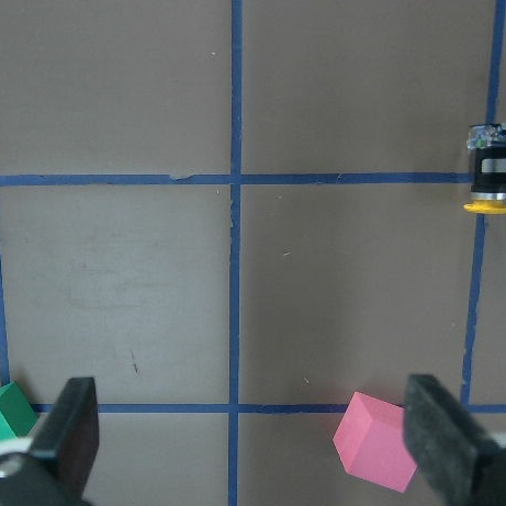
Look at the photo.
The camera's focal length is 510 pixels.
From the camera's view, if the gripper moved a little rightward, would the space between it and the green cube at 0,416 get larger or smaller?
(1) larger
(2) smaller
(1) larger
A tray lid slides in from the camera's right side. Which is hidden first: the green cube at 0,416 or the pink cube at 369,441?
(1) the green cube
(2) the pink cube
(2) the pink cube
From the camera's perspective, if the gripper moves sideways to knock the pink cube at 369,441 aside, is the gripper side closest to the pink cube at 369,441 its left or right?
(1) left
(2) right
(2) right
